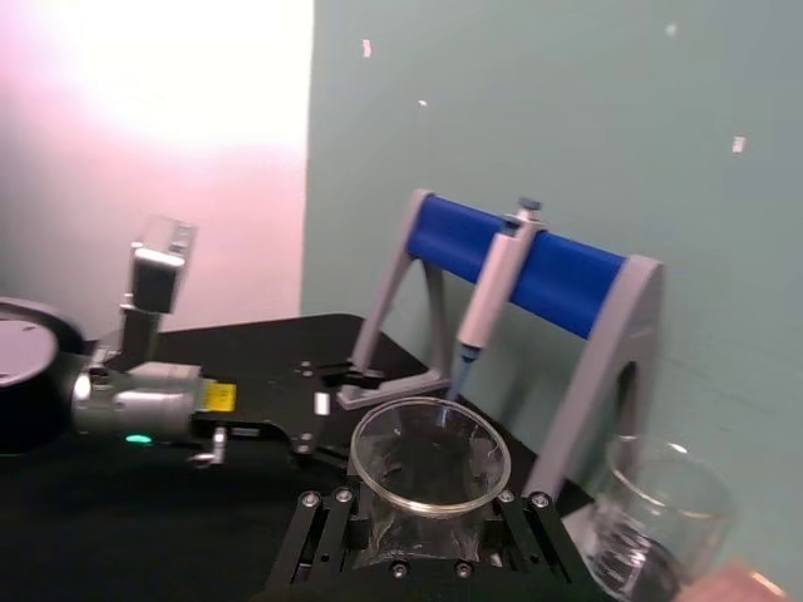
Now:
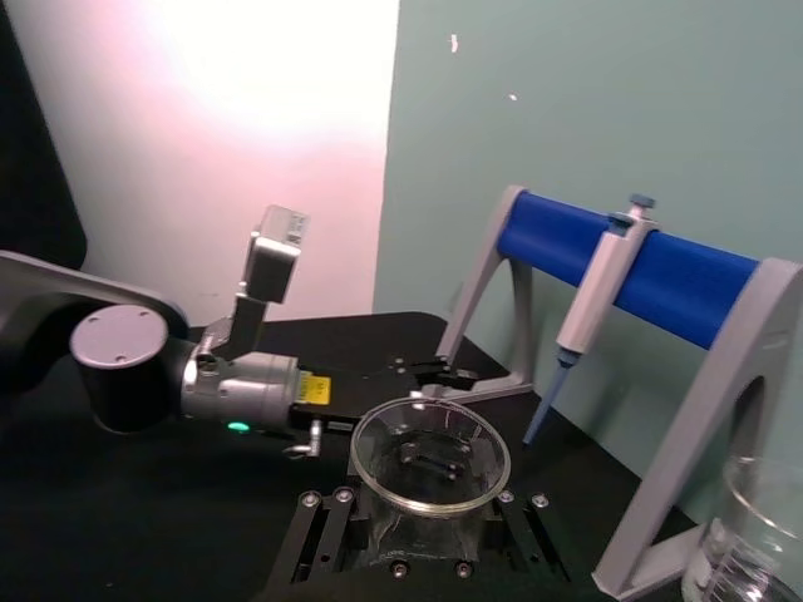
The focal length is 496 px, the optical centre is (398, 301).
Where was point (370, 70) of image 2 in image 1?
[287, 73]
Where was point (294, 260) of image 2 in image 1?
[176, 270]
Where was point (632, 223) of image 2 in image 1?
[521, 225]
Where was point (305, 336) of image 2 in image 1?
[223, 343]
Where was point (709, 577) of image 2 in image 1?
[596, 547]
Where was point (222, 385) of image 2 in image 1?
[117, 398]
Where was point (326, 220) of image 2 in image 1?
[248, 223]
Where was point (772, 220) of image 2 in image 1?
[644, 219]
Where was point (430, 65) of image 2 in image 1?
[346, 69]
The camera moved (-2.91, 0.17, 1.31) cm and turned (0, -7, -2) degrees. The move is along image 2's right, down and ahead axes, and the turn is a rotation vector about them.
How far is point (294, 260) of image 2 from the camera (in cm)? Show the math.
In image 1: (176, 270)
Lens distortion: small
With the camera's turn undone = (176, 270) rotated by (0, 7, 2) degrees = (246, 265)
Parallax in x = 246 - 294 = -48 px
Pixels from centre = 246 - 398 = -152 px
Depth = (focal length · move right - pixels from centre · move ahead) / parallax = (496 · (-2.91) - (-152) · 1.31) / (-48) = (-1443.36 - (-199.12)) / (-48) = -1244.24 / (-48) = 25.9 cm
